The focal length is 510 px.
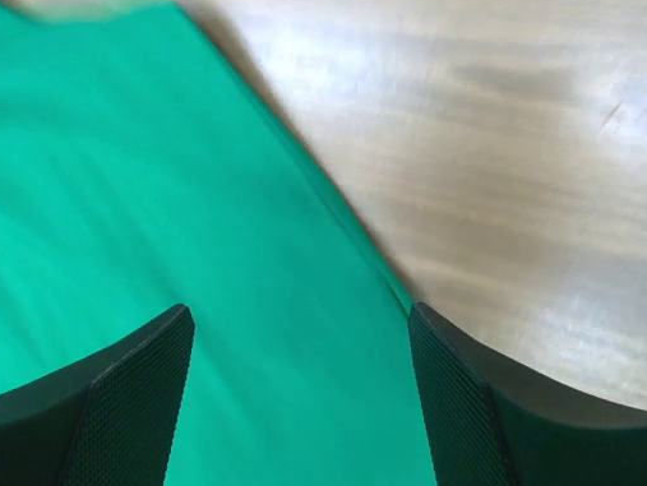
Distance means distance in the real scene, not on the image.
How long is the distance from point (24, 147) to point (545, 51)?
268 millimetres

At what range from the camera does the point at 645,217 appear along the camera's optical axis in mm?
184

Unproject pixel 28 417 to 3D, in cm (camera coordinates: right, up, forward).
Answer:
(-4.2, -2.5, 7.0)

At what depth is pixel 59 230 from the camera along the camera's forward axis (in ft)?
0.935

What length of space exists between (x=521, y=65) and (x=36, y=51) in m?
0.241

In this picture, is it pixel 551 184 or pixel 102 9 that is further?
pixel 102 9

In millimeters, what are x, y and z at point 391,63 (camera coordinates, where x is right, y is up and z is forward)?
(27, 72, 204)

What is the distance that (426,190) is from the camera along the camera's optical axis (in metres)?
0.210

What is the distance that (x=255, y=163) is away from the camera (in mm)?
234

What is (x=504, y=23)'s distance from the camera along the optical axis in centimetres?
18.6

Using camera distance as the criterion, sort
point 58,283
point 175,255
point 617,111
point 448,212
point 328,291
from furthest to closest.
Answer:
1. point 58,283
2. point 175,255
3. point 328,291
4. point 448,212
5. point 617,111

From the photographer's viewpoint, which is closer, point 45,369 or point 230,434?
point 230,434

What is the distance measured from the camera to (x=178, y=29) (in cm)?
23.1

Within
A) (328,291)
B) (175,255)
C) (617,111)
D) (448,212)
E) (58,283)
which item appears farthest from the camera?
(58,283)

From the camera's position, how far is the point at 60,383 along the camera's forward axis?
8.9 cm

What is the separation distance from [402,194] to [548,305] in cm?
7.4

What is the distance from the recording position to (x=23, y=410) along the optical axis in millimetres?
74

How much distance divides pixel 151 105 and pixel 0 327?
0.193 metres

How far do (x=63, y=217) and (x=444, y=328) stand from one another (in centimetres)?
24.1

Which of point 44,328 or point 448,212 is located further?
point 44,328

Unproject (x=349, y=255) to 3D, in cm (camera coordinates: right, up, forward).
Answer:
(1.1, -0.6, 22.9)

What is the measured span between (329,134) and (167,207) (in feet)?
0.312

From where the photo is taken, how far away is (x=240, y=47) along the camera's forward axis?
0.226 metres
